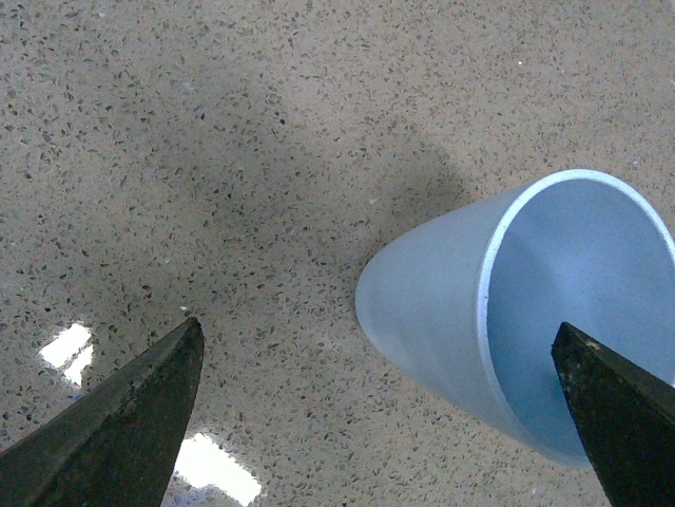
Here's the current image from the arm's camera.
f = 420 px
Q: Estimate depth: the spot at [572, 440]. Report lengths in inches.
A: Looks like 4.4 inches.
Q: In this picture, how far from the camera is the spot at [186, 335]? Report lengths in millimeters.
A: It's about 92 millimeters away.
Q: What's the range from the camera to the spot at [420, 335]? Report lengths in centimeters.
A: It's about 12.5 centimeters away.
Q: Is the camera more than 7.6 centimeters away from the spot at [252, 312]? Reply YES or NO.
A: YES.
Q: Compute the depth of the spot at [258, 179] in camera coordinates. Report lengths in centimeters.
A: 18.4 centimeters or so.
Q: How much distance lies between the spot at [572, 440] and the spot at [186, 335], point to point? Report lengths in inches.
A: I get 4.0 inches.
